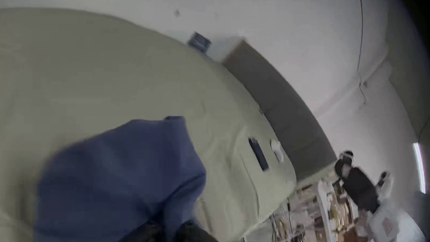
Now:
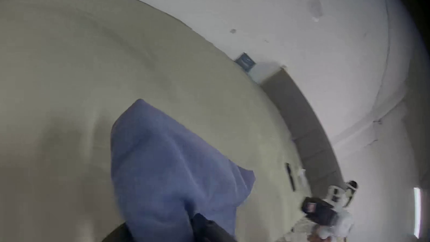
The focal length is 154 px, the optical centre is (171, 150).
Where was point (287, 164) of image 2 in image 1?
[250, 139]
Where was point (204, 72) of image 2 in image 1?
[106, 55]
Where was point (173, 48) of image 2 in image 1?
[72, 41]
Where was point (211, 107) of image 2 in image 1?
[91, 87]
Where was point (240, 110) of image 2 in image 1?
[156, 85]
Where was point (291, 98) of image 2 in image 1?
[255, 70]
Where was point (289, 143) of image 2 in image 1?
[257, 118]
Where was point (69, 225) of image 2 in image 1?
out of view
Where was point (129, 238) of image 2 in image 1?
on the gripper
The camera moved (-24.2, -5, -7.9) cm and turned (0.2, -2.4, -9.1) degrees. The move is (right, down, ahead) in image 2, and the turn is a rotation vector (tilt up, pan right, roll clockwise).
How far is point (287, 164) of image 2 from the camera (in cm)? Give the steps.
Match in image 1: (250, 139)
Lens distortion: too large to triangulate
Depth ~ 66.6 cm
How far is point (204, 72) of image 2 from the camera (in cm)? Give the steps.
Match in image 1: (106, 55)
Lens distortion: too large to triangulate
Depth ~ 46.9 cm
